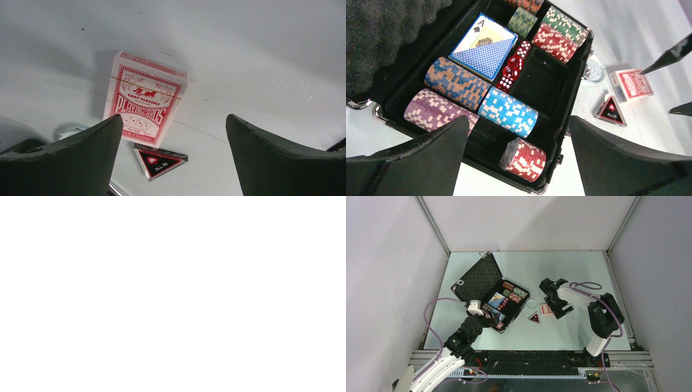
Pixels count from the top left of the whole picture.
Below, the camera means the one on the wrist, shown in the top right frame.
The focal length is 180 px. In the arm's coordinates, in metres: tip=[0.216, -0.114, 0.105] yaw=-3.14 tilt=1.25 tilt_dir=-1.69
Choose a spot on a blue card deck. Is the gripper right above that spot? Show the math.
Blue card deck: at (485, 47)
Where the gripper would land: (494, 133)
Gap right in the picture ≈ -0.023 m
Gap up in the picture ≈ 0.117 m
Picture right, in the arm's axes = (cos(yaw), sin(yaw)) = (cos(-3.14), sin(-3.14)) = (-1.000, -0.002)
Picture up, in the arm's axes = (-sin(yaw), cos(yaw)) = (0.002, -1.000)
Move = gap right × picture right + gap up × picture up = -0.023 × (-1.000, -0.002) + 0.117 × (0.002, -1.000) = (0.023, -0.117) m
New position = tip + move = (0.216, -0.114) + (0.023, -0.117) = (0.239, -0.231) m
Length of the move = √(0.023² + (-0.117)²) = 0.119 m
Lined up (within 0.02 m)? 0.119 ≥ 0.02, so no
